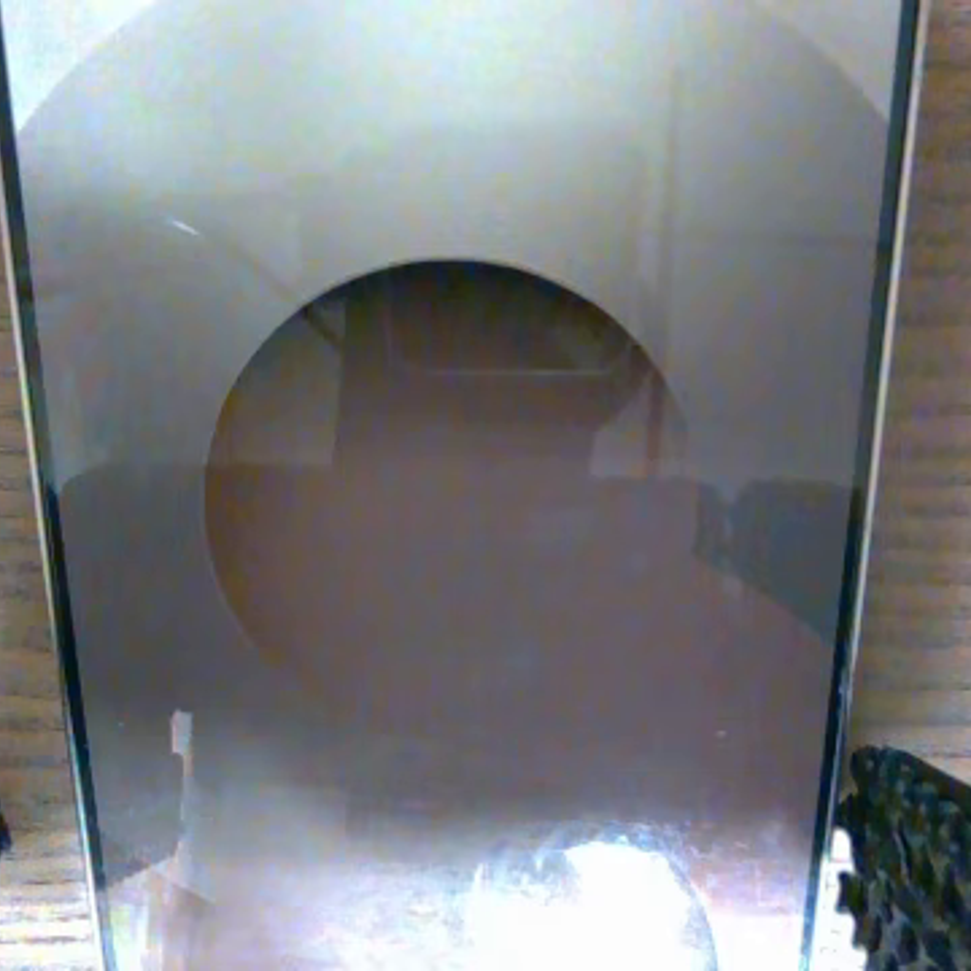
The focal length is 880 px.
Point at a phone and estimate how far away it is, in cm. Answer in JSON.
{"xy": [451, 254], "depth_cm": 7.6}
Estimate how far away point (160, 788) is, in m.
0.09
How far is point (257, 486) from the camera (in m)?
0.08
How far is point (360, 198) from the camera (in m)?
0.07
